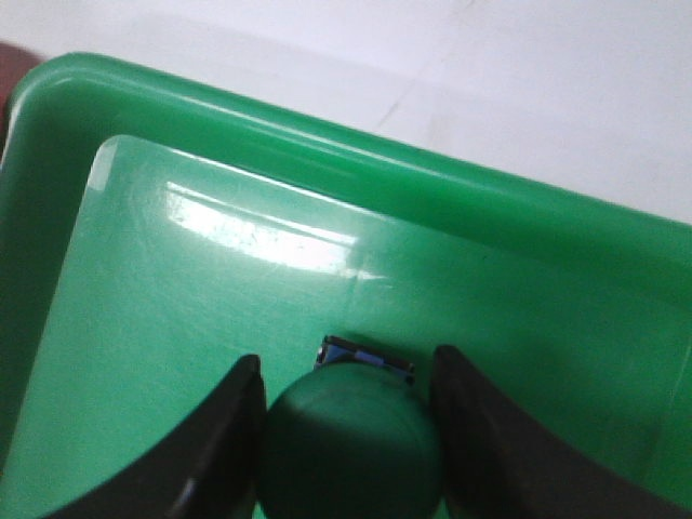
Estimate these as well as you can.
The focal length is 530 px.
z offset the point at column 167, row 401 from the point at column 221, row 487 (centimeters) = 11.4
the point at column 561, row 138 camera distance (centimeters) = 17.5
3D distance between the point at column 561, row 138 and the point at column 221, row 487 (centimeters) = 14.9
